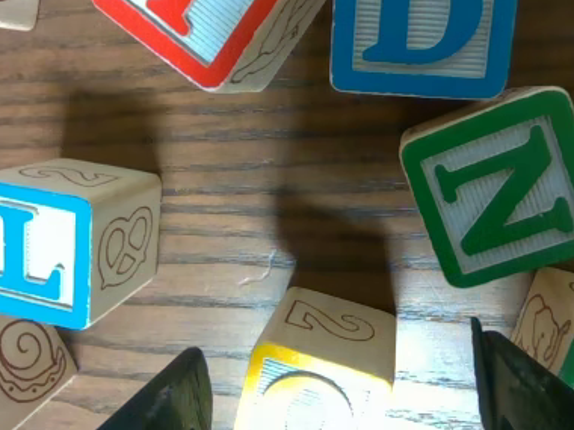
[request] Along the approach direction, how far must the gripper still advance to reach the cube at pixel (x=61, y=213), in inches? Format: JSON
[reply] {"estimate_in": 0.7}
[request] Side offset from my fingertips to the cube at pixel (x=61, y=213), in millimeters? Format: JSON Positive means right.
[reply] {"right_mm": -55}
